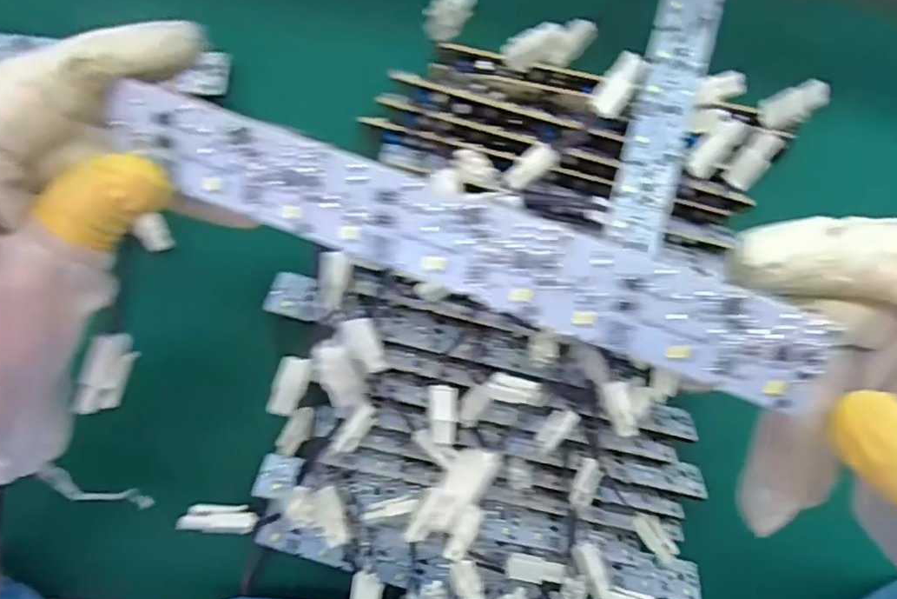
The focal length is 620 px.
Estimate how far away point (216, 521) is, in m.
0.253
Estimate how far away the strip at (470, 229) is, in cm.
15.5
